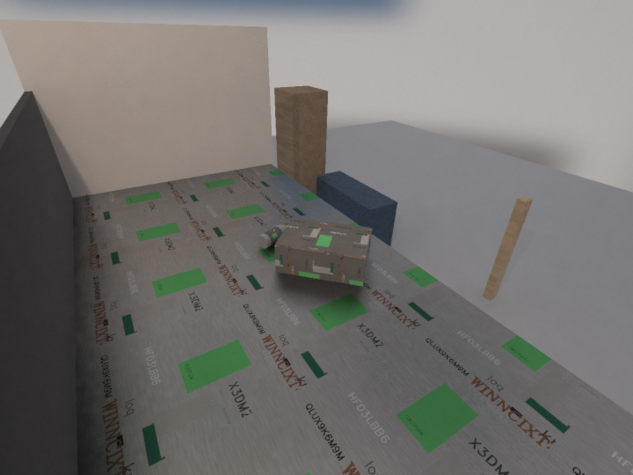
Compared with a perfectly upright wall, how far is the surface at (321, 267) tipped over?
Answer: roughly 0°
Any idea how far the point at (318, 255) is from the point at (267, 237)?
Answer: roughly 8 inches
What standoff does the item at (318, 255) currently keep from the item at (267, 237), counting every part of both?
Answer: roughly 1 inch
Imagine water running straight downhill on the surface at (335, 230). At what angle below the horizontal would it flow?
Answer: roughly 0°
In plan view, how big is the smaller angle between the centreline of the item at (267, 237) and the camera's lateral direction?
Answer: roughly 55°
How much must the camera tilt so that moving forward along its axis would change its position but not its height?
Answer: roughly 31°
